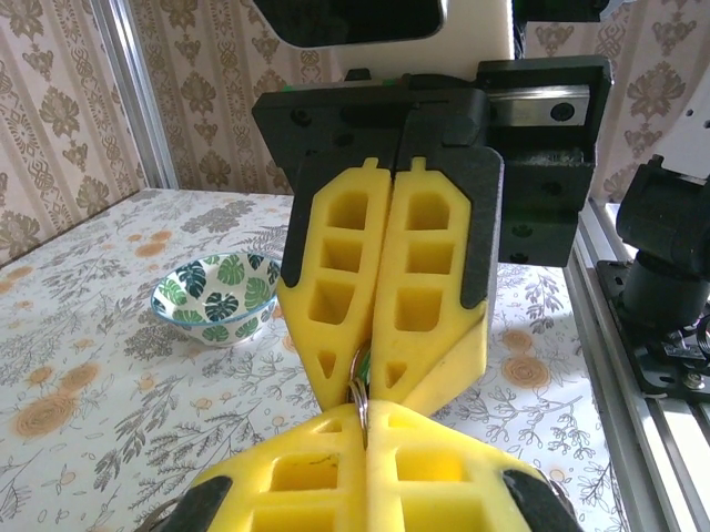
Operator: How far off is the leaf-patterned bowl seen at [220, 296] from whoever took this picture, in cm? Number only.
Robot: 45.4
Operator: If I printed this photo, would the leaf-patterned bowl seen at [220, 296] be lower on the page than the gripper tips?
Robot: no
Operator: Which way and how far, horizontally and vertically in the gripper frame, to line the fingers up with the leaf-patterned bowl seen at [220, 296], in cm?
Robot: left: 14.9; down: 15.5
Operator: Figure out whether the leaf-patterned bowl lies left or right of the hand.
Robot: left
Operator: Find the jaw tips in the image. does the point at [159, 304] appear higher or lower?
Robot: higher
